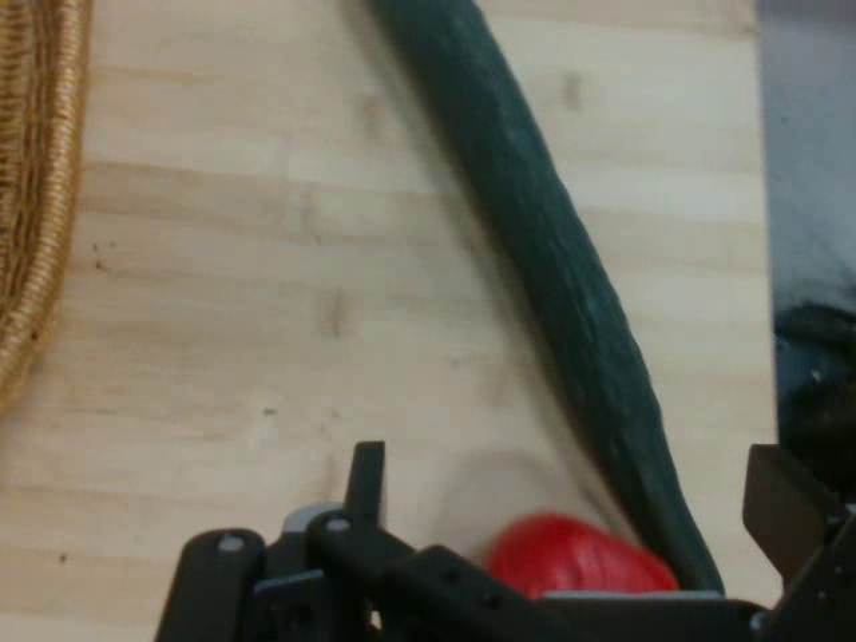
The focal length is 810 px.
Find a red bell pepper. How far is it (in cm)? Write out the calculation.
Pixel: (578, 559)
Edge pixels: (484, 558), (646, 550)
Size in pixels = √((646 - 484)² + (558 - 550)²) = 162 px
Real size ≈ 5.7 cm
Distance = focal length × real size / size in pixels = 810 × 5.7 / 162 = 28.5 cm
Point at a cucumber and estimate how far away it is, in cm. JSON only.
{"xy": [562, 268], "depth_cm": 33.7}
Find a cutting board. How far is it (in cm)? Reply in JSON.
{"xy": [269, 308], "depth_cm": 35.0}
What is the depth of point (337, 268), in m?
0.357
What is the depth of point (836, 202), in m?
1.005
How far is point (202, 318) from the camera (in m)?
0.347
